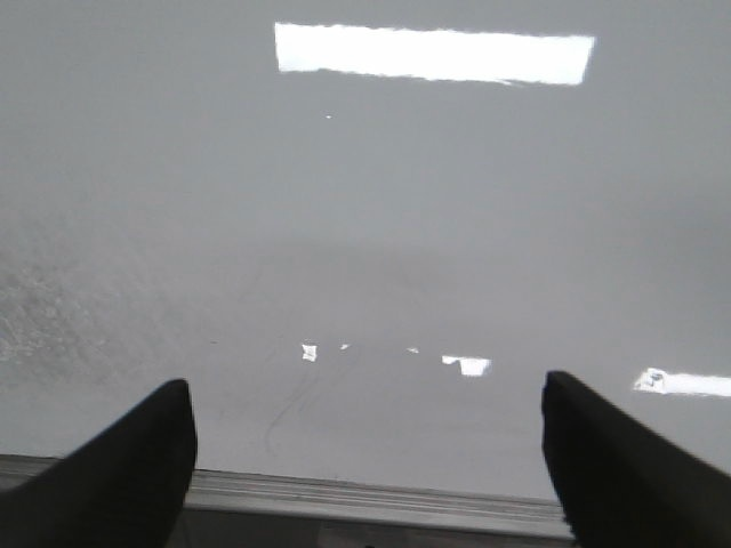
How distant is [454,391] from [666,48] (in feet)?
0.75

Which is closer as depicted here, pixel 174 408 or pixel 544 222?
pixel 174 408

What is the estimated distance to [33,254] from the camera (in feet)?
1.05

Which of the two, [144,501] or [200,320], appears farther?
[200,320]

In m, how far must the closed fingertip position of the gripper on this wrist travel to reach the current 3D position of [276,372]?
0.20

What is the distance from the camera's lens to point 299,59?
324 millimetres

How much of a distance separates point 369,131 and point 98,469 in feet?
0.87

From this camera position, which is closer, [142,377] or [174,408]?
[174,408]

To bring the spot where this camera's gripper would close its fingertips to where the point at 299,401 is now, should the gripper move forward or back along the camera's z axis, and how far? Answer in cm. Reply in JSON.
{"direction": "forward", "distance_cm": 19.4}

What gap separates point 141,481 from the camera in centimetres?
8.5

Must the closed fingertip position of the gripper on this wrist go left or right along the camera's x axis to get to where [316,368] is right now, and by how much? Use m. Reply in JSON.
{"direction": "left", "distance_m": 0.030}

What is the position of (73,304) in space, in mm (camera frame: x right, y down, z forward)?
(-167, 24, 318)

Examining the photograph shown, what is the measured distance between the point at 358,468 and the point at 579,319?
147 millimetres

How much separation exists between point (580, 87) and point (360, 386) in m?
0.21

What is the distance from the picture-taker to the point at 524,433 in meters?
0.31

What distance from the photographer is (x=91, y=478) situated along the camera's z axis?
77 mm

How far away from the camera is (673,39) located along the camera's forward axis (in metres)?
0.32

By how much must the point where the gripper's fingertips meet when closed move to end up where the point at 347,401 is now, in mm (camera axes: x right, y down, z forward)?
(-13, 46, 193)

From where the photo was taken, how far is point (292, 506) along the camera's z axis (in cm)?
30.2

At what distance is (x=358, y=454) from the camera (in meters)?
0.31

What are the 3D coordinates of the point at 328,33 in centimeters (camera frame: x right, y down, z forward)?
(-2.4, -13.2, 32.5)

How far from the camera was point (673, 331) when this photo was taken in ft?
1.02

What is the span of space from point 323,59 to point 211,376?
191 mm

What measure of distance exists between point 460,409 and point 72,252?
23.6 centimetres

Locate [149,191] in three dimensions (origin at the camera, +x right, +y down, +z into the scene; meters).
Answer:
(-0.127, -0.040, 0.322)
